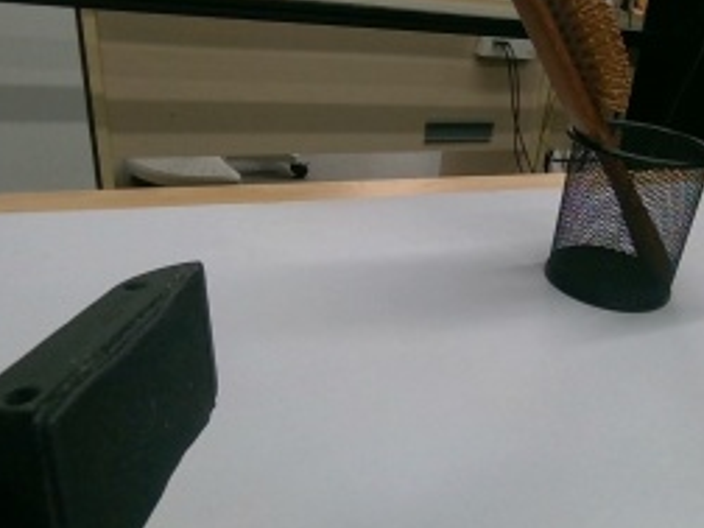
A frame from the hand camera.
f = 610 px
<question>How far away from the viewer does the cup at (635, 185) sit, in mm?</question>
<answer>I'd estimate 339 millimetres.</answer>
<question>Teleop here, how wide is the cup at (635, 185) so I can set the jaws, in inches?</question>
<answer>I'd estimate 3.0 inches.</answer>
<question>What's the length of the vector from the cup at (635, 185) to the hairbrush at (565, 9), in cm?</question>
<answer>My estimate is 10.3 centimetres.</answer>
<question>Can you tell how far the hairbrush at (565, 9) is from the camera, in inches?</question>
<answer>Roughly 12.5 inches.</answer>
